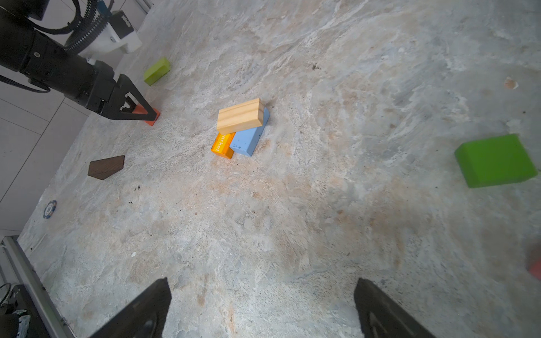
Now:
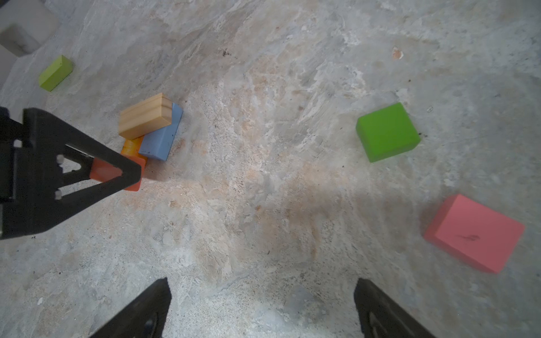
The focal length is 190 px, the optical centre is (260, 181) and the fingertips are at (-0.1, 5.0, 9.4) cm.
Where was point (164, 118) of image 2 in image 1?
[259, 120]
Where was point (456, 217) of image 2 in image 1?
out of view
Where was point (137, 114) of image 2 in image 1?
[235, 114]
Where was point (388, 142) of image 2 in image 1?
[496, 171]
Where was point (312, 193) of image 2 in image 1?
[399, 207]
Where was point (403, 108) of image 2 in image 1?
[518, 140]
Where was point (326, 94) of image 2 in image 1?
[422, 116]
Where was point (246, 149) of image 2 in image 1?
[331, 157]
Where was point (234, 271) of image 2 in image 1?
[311, 264]
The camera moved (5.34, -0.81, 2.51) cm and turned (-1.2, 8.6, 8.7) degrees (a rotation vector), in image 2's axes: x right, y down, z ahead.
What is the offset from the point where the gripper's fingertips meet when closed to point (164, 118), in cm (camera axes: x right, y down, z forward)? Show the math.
Match in image 1: (259, 120)
Lens distortion: small
Without the rotation = (259, 120) rotated by (1.2, -8.6, -8.7) degrees = (220, 118)
Disparity in x = 220 − 164 = 56 px
Pixels from centre = 220 − 260 = -40 px
Depth = (focal length × move right − pixels from centre × move ahead) / disparity = (190 × 5.34 − (-40) × 2.51) / 56 = (1014.6 − (-100.4)) / 56 = 1115 / 56 = 19.9 cm
Right of the camera ≈ -10.1 cm
Down from the camera ≈ -6.2 cm
From the fingertips = (right, down, depth) − fingertips = (-10.1, -6.2, 19.9) − (-0.1, 5.0, 9.4) = (-10.0, -11.2, 10.5) cm
If I closed now, would that point be between the fingertips? no
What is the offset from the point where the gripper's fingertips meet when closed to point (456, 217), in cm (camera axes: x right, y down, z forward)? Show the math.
Match in image 1: out of view, so can't triangulate
Depth by eye ≈ 11.1 cm
Right of the camera ≈ 11.5 cm
Down from the camera ≈ 1.9 cm
From the fingertips = (right, down, depth) − fingertips = (11.5, 1.9, 11.1) − (-0.1, 5.0, 9.4) = (11.6, -3.1, 1.7) cm
If I closed now, would that point be between the fingertips? no
